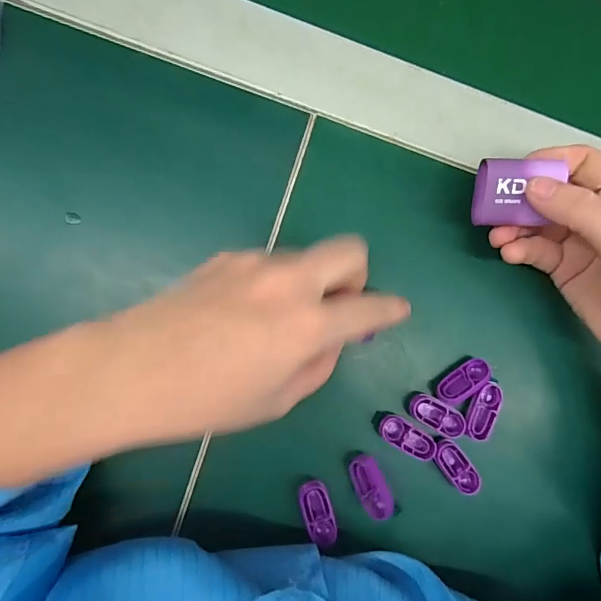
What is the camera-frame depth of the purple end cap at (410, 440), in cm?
25.5
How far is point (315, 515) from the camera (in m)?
0.24
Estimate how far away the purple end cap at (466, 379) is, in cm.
26.0
